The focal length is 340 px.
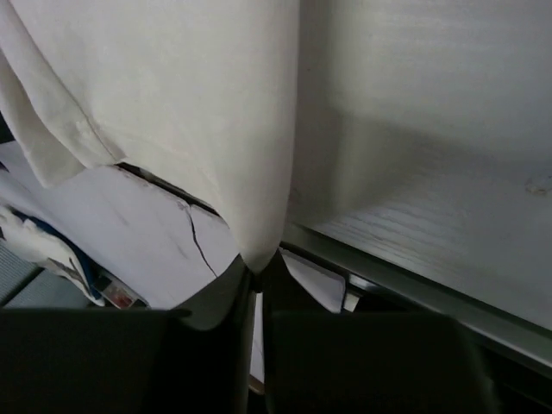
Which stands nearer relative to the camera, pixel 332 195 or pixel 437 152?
pixel 437 152

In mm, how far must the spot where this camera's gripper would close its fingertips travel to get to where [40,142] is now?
122

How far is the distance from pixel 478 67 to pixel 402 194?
0.039 m

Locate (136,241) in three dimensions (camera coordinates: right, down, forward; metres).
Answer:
(-0.127, 0.027, 0.307)

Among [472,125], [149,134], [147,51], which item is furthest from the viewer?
[149,134]

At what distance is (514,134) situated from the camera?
0.215ft

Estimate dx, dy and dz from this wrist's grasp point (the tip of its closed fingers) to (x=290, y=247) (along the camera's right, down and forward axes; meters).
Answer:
(0.013, 0.000, 0.003)

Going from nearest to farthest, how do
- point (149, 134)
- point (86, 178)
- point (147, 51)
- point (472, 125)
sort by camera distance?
point (472, 125), point (147, 51), point (149, 134), point (86, 178)

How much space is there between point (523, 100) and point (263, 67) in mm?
53

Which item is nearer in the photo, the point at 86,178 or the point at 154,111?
the point at 154,111

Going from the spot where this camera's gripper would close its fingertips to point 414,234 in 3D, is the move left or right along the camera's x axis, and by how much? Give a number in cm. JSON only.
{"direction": "right", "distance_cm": 4.8}

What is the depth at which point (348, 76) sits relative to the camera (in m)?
0.076

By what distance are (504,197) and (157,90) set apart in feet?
0.348

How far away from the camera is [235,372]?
62 mm

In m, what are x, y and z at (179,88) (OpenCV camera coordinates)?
(-0.030, -0.038, 0.105)

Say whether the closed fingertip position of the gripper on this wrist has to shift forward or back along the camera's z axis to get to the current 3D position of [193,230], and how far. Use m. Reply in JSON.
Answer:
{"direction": "forward", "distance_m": 0.056}

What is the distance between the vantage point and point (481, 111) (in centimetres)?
6.6

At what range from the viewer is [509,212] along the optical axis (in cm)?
7.9

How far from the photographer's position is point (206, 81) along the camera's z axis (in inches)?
3.66

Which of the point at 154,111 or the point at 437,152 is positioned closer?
the point at 437,152

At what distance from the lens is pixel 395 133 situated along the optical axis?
8.0 cm

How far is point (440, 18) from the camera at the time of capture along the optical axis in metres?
0.058

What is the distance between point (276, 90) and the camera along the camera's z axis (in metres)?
0.082

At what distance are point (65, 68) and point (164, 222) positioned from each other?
111 mm

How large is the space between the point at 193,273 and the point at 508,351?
218 millimetres

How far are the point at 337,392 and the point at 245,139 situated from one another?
0.076 m

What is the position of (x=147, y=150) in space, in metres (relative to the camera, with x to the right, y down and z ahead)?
(-0.055, -0.026, 0.143)
